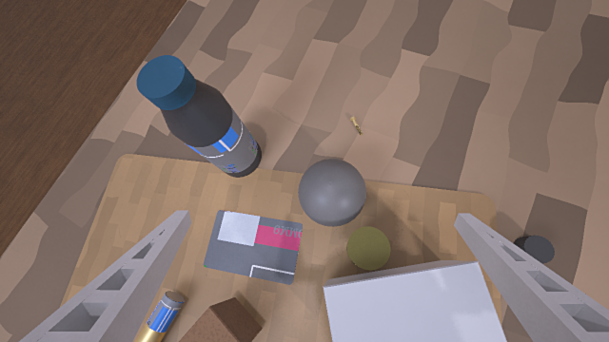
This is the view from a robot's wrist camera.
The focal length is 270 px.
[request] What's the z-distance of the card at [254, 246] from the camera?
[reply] 24.5 centimeters
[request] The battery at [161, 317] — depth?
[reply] 22.0 centimeters
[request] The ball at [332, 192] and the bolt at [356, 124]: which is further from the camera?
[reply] the bolt
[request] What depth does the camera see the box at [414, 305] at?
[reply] 15.8 centimeters
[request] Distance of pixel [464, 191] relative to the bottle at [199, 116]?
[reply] 22.9 centimeters
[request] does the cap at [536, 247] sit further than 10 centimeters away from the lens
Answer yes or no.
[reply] yes
